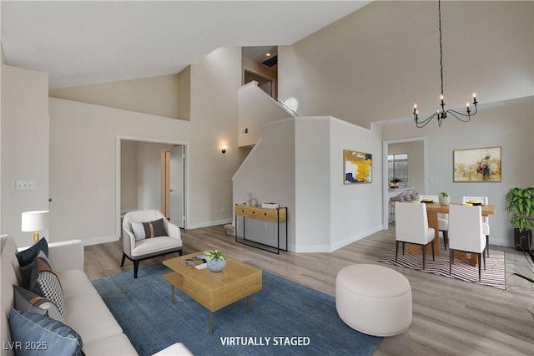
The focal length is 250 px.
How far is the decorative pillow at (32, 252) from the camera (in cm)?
189.0
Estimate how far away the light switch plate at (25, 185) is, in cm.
313.5
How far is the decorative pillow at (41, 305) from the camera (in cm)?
130.6
